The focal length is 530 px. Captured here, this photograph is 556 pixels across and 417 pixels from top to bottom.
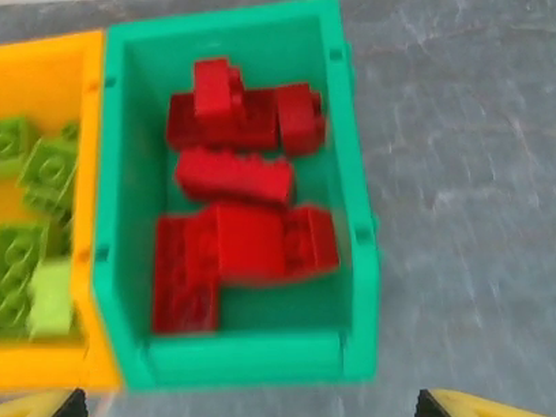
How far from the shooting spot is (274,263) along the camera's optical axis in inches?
10.41

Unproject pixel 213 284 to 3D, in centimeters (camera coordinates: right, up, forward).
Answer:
(-3.4, -3.9, 27.5)

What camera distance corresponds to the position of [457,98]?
1.071 ft

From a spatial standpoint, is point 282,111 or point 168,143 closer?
point 282,111

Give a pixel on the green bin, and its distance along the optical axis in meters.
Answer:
(240, 352), 0.244 meters

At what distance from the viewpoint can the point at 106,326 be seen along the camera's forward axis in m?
0.234

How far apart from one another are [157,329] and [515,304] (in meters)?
0.186

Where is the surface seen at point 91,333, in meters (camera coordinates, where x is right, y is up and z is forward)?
(-0.085, -0.057, 0.239)

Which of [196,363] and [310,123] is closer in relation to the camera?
[196,363]

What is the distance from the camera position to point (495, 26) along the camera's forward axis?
0.341 metres

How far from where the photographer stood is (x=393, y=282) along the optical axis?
0.961ft

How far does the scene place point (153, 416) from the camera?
0.281 metres

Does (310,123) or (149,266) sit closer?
(149,266)

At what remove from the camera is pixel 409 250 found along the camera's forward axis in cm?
29.8

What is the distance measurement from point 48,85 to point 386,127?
19.9cm

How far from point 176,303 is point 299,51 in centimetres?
14.6

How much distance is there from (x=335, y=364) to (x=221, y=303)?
0.261 ft

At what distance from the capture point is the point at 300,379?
25.0cm
